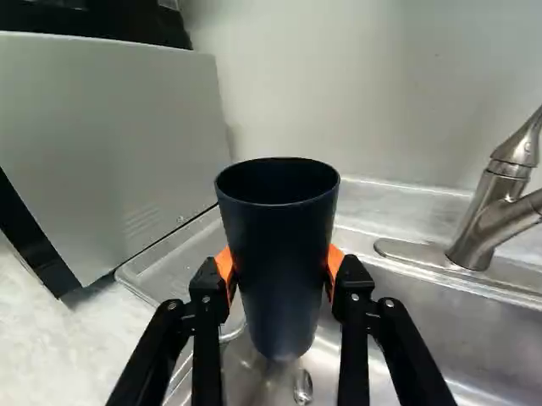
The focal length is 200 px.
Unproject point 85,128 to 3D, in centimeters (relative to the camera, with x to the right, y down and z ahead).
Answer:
(-23.5, -10.2, 24.1)

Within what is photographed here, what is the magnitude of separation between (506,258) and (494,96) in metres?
0.267

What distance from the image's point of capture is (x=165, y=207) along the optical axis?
1.190 ft

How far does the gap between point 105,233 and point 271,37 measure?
1.480ft

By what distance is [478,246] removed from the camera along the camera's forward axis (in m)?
0.279

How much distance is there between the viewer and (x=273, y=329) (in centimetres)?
13.9

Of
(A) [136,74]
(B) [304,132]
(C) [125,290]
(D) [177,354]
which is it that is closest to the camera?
(D) [177,354]

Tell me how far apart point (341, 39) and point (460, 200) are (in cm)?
35.2

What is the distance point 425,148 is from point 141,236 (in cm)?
51.9

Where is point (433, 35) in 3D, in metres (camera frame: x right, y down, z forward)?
(0.232, -0.265, 0.293)

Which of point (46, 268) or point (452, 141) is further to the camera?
point (452, 141)

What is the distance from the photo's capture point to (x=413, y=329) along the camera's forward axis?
0.342 feet

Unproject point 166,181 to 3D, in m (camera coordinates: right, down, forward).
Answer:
(-0.196, -0.053, 0.353)

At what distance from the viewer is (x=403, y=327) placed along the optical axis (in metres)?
0.105

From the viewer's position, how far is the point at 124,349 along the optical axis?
0.235 metres

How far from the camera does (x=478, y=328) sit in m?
0.298

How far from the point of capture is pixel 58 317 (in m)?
0.270

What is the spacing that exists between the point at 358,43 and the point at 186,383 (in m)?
0.535

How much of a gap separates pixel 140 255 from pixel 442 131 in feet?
1.814

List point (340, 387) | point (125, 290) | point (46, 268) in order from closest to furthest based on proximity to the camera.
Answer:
point (340, 387)
point (46, 268)
point (125, 290)

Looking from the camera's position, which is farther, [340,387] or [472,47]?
[472,47]

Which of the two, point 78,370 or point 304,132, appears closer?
point 78,370

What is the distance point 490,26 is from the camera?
261 mm
